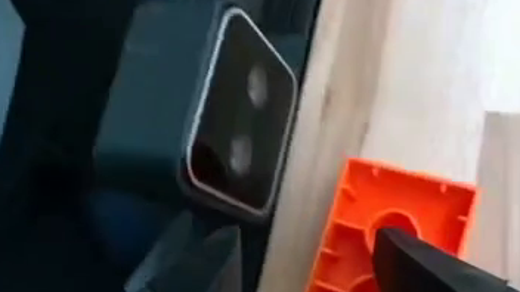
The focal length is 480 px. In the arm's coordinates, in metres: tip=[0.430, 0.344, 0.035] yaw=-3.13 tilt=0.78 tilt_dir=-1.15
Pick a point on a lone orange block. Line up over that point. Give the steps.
Lone orange block: at (346, 261)
Going straight down, the gripper lands at: (317, 250)
Offset right in the image ≈ 0.006 m
Offset up in the image ≈ -0.003 m
Image right, in the arm's axes = (cos(yaw), sin(yaw)) = (cos(-3.13), sin(-3.13)) = (-1.000, -0.012)
Image up, in the arm's axes = (-sin(yaw), cos(yaw)) = (0.012, -1.000)
Move = offset right × image right + offset up × image up = 0.006 × (-1.000, -0.012) + (-0.003) × (0.012, -1.000) = (-0.006, 0.003) m
Goal = tip + move = (0.430, 0.344) + (-0.006, 0.003) = (0.424, 0.347) m
Distance to move = √((-0.006)² + 0.003²) = 0.007 m
Lined up to begin with (within 0.02 m)? 0.007 < 0.02, so yes
